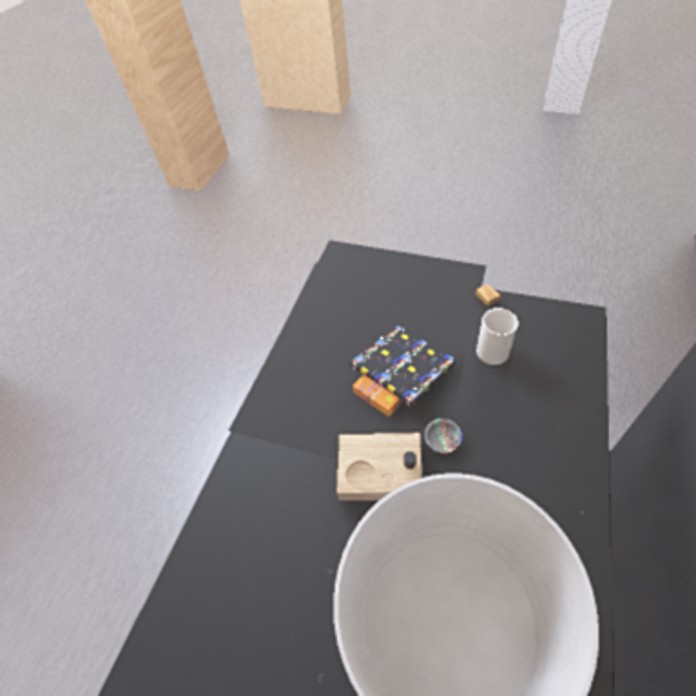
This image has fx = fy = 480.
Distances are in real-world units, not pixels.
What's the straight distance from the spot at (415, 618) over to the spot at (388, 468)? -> Approx. 185mm.
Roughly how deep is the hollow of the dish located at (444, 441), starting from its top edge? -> Approx. 13mm.
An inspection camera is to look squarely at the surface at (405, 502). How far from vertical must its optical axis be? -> Approx. 88°.
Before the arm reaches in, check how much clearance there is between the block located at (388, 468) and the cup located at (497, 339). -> Approx. 187mm.
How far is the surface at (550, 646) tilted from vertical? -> Approx. 11°.
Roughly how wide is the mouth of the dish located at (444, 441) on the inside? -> Approx. 48mm.
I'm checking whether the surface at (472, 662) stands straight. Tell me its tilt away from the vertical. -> Approx. 90°.
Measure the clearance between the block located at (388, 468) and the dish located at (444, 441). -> Approx. 9mm.
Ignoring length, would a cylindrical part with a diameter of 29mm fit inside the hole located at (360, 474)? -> Yep.
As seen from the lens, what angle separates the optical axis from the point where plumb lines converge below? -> Approx. 38°.
